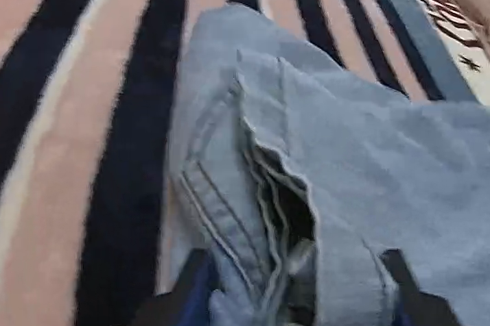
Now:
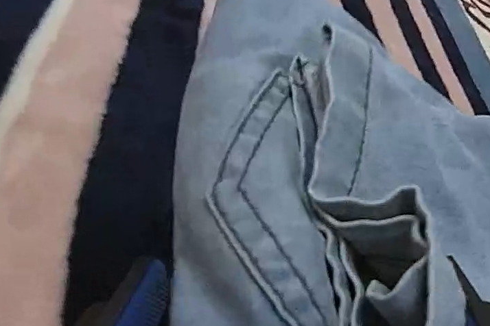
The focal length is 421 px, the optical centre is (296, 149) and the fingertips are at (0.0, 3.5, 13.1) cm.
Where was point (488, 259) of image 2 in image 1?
[432, 226]
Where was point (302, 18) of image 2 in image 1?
[253, 41]
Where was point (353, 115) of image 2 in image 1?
[272, 107]
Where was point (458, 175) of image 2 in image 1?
[392, 154]
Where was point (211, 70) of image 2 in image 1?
[185, 86]
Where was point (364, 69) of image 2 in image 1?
[275, 73]
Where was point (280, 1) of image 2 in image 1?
[234, 29]
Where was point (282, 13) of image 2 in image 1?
[236, 38]
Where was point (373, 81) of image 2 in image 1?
[286, 82]
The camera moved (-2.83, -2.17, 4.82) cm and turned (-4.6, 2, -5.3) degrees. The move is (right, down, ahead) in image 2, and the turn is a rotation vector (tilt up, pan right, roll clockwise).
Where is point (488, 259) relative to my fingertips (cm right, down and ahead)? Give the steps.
Same point in image 1: (432, 226)
Lens distortion: too large to triangulate
Depth ≈ 14.7 cm
Right of the camera ≈ 7.4 cm
Down from the camera ≈ 4.3 cm
Offset = (right, down, depth) - fingertips = (7.4, 4.3, 14.7) - (0.0, 3.5, 13.1) = (7.4, 0.8, 1.6) cm
Would closing now pinch that exact spot? no
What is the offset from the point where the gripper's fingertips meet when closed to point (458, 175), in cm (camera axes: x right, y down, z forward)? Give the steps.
Same point in image 1: (392, 154)
Lens distortion: too large to triangulate
Depth ≈ 15.7 cm
Right of the camera ≈ 6.4 cm
Down from the camera ≈ 1.0 cm
Offset = (right, down, depth) - fingertips = (6.4, 1.0, 15.7) - (0.0, 3.5, 13.1) = (6.4, -2.5, 2.6) cm
Would closing now pinch that exact spot? no
